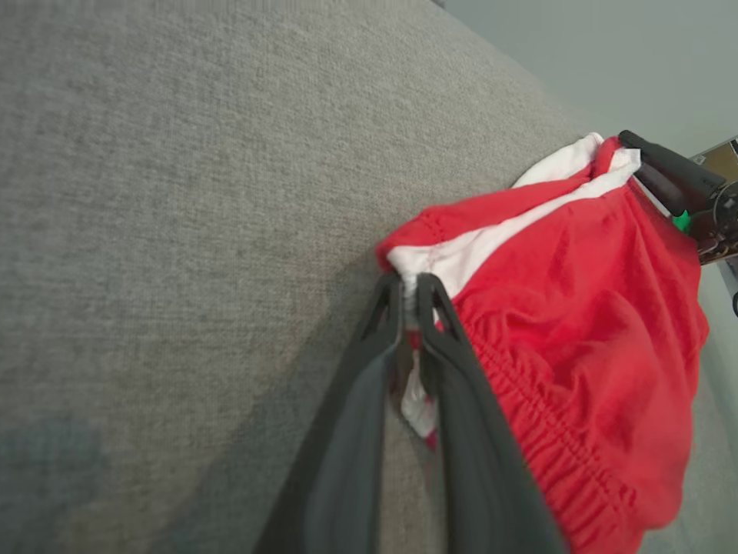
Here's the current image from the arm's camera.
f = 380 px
Question: How far does pixel (516, 101) sit from pixel (667, 361) in millimeters?
Answer: 184 millimeters.

Question: Tell me the distance from the camera to pixel (181, 506). In millimeters, please.
Answer: 79 millimeters.

Question: Which is further into the scene, pixel (667, 361) or pixel (516, 101)?
Answer: Pixel (516, 101).

Question: Which has the larger distance to the camera, pixel (59, 91) or pixel (630, 246)?
Answer: Pixel (630, 246).

Question: closer one? pixel (320, 229) / pixel (453, 75)
Answer: Pixel (320, 229).

